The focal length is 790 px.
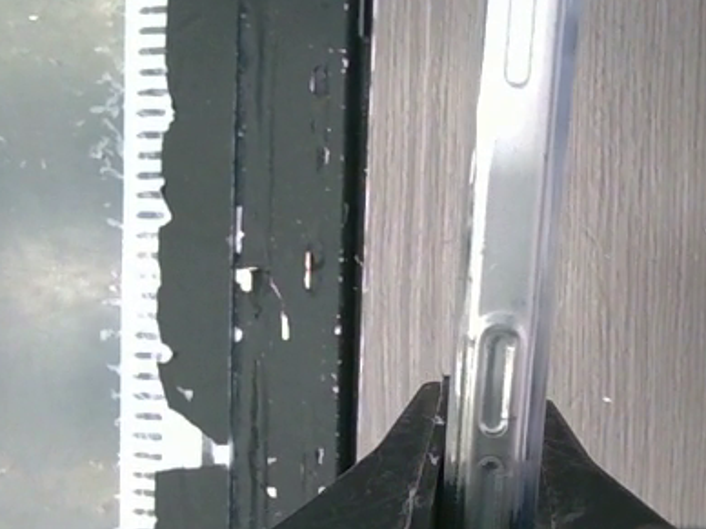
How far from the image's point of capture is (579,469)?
0.317ft

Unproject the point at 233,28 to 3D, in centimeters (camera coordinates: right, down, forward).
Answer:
(-5.9, -12.3, 44.1)

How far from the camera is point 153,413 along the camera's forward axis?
0.455 metres

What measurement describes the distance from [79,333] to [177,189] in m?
0.100

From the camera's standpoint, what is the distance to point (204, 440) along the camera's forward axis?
1.454ft

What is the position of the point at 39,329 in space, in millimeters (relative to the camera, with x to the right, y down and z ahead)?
(-173, 38, 481)

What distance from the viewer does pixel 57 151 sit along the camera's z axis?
0.479m

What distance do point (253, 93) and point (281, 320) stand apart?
4.76 inches

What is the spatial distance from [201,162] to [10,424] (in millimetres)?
190

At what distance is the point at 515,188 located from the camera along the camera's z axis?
8.9 cm

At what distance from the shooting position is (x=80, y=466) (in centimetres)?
47.0

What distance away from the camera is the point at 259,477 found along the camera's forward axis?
1.418ft

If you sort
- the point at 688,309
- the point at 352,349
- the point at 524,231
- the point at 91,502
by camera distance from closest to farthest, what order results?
the point at 524,231 < the point at 688,309 < the point at 352,349 < the point at 91,502

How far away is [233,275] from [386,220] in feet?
0.292

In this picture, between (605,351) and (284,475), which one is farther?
(284,475)

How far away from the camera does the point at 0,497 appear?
48.9 centimetres

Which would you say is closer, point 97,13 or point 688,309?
point 688,309

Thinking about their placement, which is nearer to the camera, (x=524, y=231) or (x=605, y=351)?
(x=524, y=231)

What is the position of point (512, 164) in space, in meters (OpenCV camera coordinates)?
(0.018, -0.011, 0.089)

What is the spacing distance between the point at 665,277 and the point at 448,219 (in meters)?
0.112

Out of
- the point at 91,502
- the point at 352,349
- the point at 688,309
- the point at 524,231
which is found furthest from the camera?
the point at 91,502

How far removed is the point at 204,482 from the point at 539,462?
371 millimetres

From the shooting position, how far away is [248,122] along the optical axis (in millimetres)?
440
